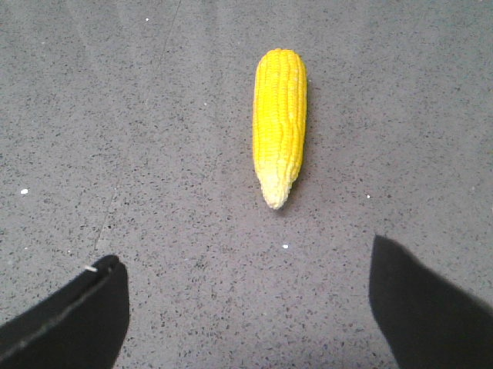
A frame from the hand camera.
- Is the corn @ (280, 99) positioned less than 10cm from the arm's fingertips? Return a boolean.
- False
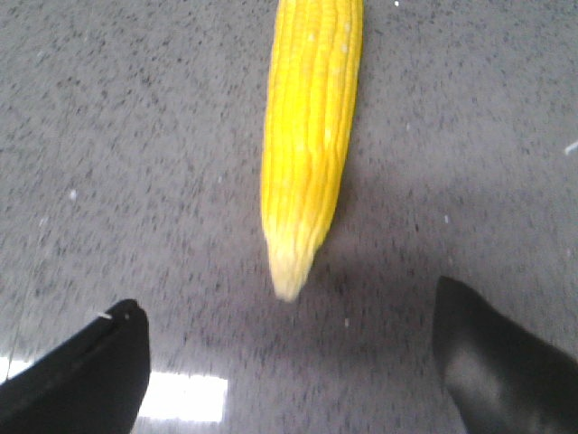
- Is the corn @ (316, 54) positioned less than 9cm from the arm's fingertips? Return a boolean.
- False
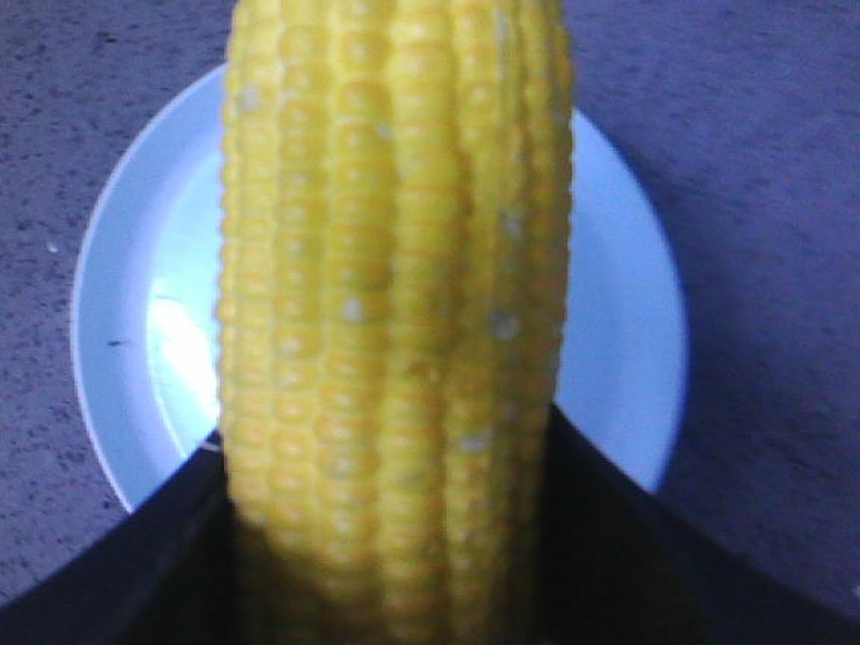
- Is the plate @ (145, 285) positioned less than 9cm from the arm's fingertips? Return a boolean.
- False
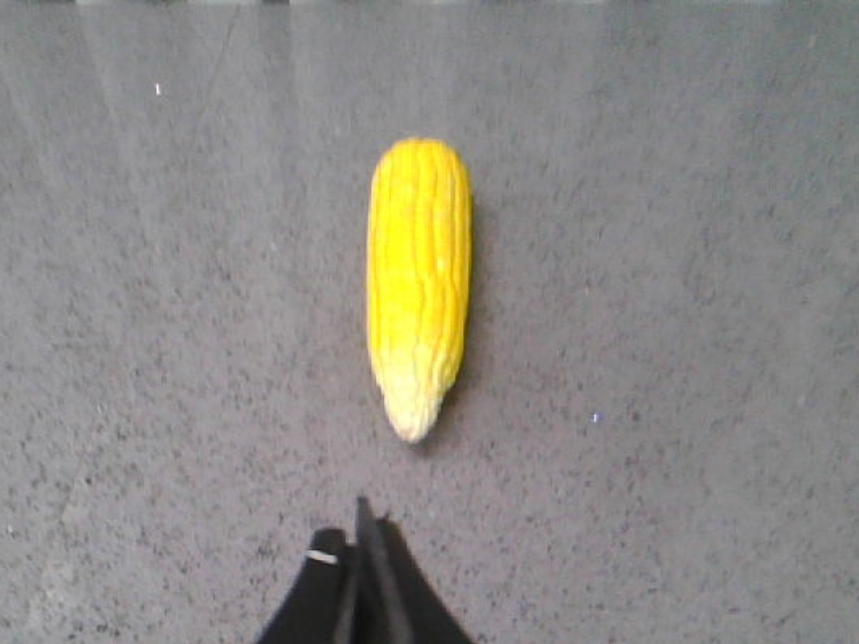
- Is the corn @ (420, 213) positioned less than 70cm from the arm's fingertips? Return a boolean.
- True
